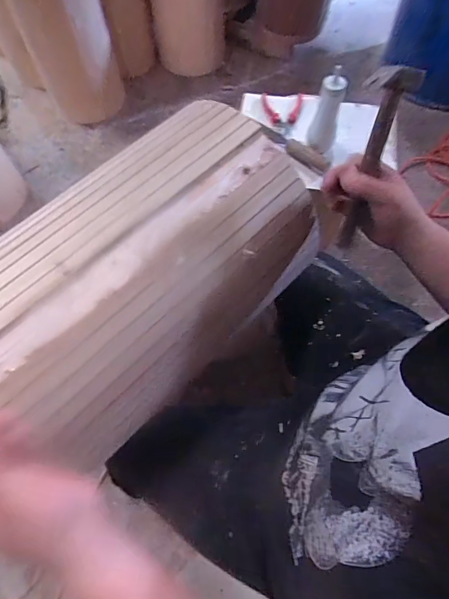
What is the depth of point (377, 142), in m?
0.425
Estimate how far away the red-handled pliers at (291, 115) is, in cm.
94.6
